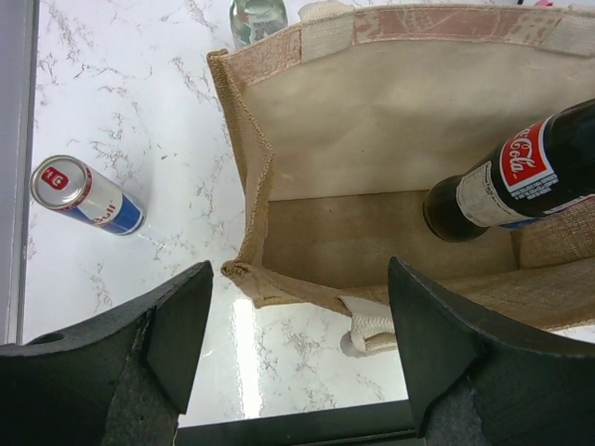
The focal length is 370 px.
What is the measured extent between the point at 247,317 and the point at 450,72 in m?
0.33

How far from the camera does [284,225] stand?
452mm

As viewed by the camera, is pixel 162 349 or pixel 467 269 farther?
pixel 467 269

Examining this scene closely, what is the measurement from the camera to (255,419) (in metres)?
0.41

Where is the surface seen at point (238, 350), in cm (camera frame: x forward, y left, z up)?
(42.4, 7.5, -14.8)

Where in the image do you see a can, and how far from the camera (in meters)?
(86,195), 0.332 meters

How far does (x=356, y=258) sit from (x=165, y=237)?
0.24 meters

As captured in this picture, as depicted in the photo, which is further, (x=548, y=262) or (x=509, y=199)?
(x=548, y=262)

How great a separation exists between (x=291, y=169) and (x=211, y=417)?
0.962 feet

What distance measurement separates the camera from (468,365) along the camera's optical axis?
7.7 centimetres

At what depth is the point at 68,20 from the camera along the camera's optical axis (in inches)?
20.34

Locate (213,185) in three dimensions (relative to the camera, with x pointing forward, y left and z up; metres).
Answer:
(0.467, 0.115, 0.050)

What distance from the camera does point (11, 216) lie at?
0.48 meters

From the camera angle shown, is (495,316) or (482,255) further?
(482,255)

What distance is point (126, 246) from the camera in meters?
0.45

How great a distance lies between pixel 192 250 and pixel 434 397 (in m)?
0.39

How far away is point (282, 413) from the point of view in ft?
1.35

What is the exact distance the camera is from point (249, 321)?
16.99 inches
